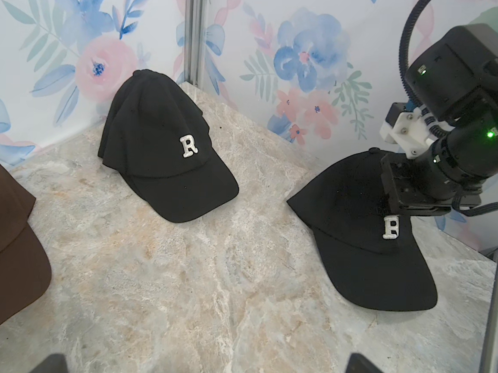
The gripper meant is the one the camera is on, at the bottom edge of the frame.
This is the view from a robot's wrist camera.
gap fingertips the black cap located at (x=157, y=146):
16.3 inches
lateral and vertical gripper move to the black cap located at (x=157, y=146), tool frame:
left by 3.3 inches, down by 2.2 inches
